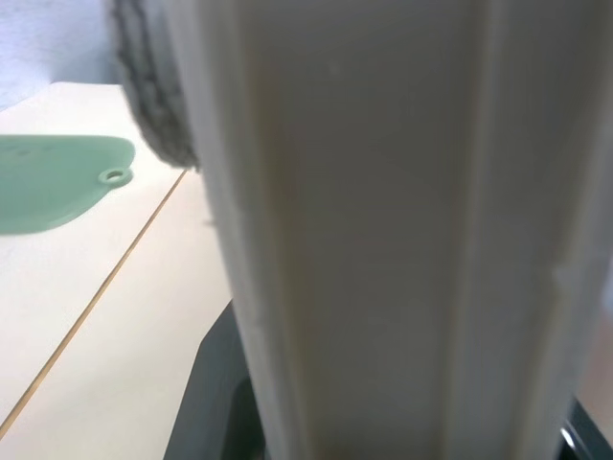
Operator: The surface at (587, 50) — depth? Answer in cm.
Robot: 4.0cm
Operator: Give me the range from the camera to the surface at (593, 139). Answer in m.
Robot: 0.044m
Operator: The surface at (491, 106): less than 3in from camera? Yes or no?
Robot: Yes
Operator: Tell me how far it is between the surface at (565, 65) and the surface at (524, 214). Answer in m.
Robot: 0.017m
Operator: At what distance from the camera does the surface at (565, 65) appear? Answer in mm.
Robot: 41mm
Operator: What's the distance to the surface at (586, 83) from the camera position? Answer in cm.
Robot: 4.1cm
